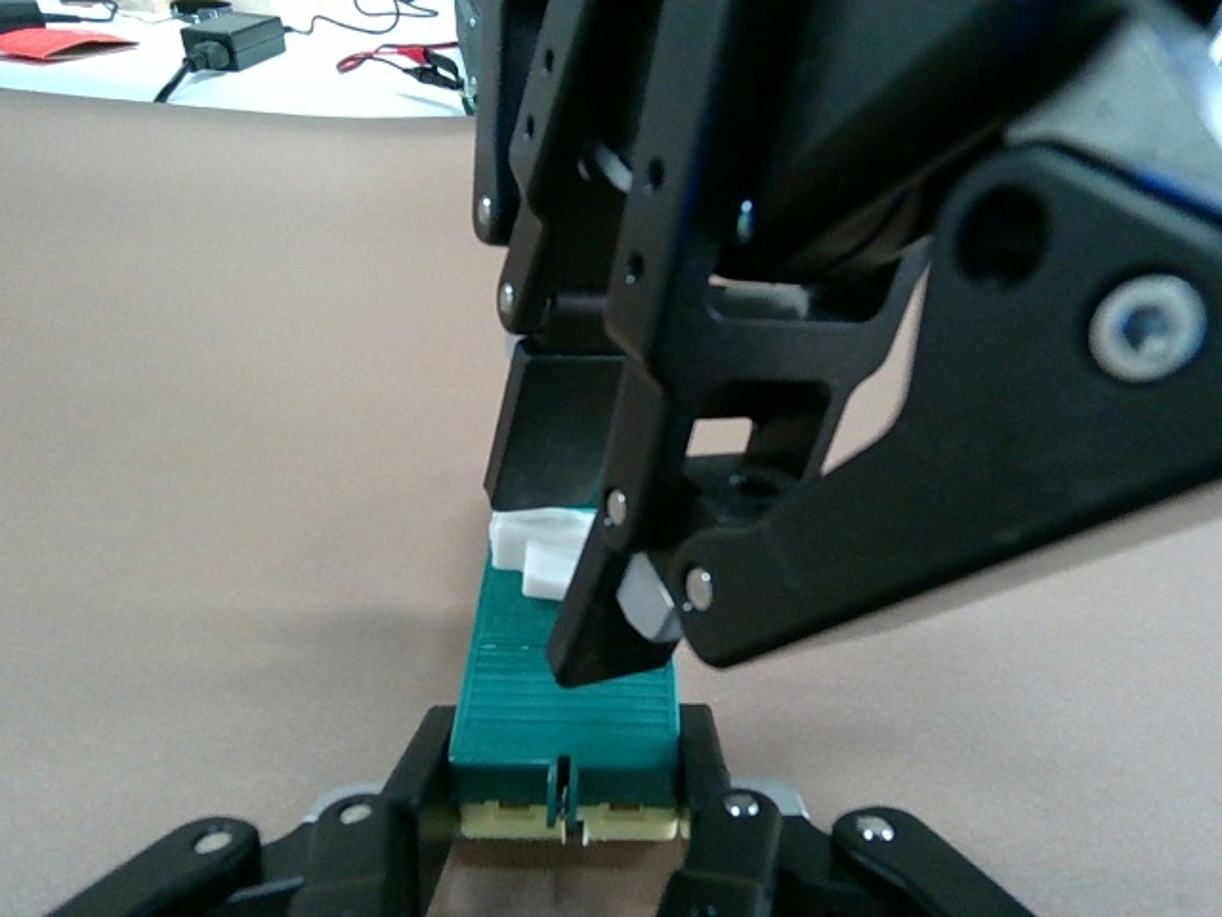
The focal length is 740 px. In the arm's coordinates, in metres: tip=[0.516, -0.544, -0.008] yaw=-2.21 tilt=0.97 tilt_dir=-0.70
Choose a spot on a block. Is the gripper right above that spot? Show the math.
Block: pixel (558, 715)
Spot straight below the gripper: (570, 746)
Offset right in the image ≈ -0.004 m
Offset up in the image ≈ -0.010 m (measured in the arm's xy plane; from this camera angle, the point appears above the landing spot)
Image right, in the arm's axes = (cos(yaw), sin(yaw)) = (cos(-2.21), sin(-2.21)) = (-0.597, -0.803)
Image up, in the arm's axes = (-sin(yaw), cos(yaw)) = (0.803, -0.597)
Move = offset right × image right + offset up × image up = -0.004 × (-0.597, -0.803) + (-0.010) × (0.803, -0.597) = (-0.006, 0.009) m
New position = tip + move = (0.516, -0.544) + (-0.006, 0.009) = (0.510, -0.535) m
Length of the move = √((-0.006)² + 0.009²) = 0.011 m
Lined up (within 0.02 m)? 0.011 < 0.02, so yes
